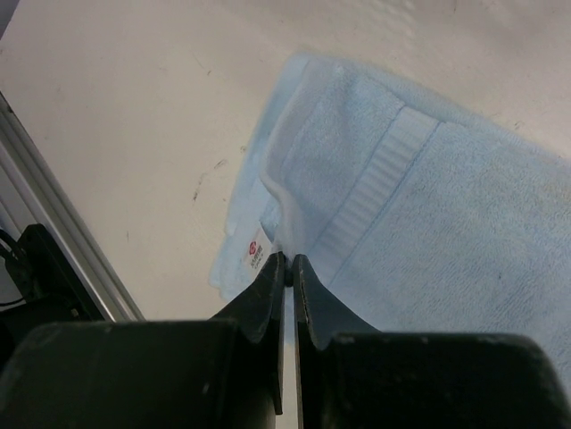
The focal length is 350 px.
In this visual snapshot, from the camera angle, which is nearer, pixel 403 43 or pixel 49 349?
pixel 49 349

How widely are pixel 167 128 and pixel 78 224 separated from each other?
0.450 ft

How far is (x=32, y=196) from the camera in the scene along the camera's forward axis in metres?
0.34

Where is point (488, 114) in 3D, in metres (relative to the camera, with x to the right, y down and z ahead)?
(0.104, -0.056, 0.185)

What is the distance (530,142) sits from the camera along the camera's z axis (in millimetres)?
179

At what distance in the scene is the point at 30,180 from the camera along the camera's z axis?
0.34 m

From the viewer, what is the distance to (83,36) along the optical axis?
0.958ft

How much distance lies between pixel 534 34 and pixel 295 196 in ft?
0.49

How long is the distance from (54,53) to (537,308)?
412 millimetres

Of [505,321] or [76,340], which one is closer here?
[76,340]

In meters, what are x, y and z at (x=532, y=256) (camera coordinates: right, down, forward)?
(0.126, 0.019, 0.183)

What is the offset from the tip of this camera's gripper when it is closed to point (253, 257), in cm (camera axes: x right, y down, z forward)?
(-2.4, 0.7, 8.1)

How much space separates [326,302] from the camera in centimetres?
9.3

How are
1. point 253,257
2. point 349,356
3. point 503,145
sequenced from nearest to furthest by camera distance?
point 349,356 < point 503,145 < point 253,257

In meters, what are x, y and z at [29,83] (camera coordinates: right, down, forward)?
(-0.247, -0.128, 0.325)

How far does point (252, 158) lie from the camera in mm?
239

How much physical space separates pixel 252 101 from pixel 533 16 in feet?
0.53

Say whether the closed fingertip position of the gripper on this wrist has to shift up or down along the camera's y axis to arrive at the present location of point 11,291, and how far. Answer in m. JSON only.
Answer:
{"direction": "down", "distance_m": 0.054}

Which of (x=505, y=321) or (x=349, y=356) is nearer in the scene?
(x=349, y=356)

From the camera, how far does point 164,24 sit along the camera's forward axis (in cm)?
25.8

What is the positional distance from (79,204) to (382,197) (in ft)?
0.89

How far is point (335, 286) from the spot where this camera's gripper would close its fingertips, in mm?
84

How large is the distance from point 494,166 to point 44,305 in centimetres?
35.8

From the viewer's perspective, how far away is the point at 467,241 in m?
0.19

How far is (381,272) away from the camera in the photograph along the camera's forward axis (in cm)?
21.1

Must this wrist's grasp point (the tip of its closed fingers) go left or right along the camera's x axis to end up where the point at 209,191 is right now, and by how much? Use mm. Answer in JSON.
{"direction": "left", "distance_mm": 60}

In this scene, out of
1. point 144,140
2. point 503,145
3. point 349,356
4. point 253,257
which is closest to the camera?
point 349,356
